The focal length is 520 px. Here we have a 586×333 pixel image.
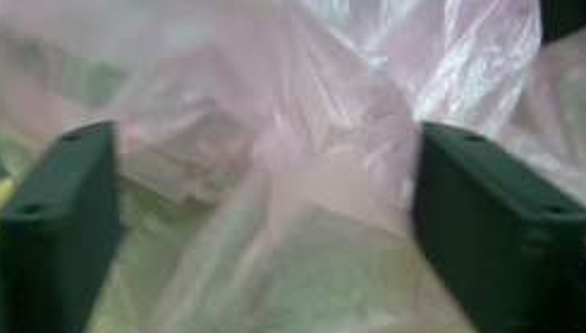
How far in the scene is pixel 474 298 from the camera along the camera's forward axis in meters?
0.089

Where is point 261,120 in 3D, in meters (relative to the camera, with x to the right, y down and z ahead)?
(-0.008, -0.012, 0.134)

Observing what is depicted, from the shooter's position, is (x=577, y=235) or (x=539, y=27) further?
(x=539, y=27)

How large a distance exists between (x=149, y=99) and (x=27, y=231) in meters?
0.069

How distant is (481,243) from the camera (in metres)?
0.086

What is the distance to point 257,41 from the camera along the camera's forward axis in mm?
139

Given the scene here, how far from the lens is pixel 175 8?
0.138 metres

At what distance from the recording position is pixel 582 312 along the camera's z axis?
7.5cm

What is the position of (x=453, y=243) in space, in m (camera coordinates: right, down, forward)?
(0.027, 0.013, 0.095)

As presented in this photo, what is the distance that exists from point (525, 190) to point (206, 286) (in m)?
0.078

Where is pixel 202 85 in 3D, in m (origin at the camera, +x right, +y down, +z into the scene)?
(-0.024, -0.021, 0.134)

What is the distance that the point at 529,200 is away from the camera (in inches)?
3.13

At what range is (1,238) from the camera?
0.069 metres

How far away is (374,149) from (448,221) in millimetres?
36

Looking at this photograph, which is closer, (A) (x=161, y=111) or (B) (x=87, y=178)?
(B) (x=87, y=178)

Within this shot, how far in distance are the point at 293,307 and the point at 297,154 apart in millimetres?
39

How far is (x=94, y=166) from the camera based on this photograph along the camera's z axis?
8.7 cm

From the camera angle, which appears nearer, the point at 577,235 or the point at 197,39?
the point at 577,235

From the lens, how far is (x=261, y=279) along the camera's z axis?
0.132 meters

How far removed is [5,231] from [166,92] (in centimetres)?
7.0
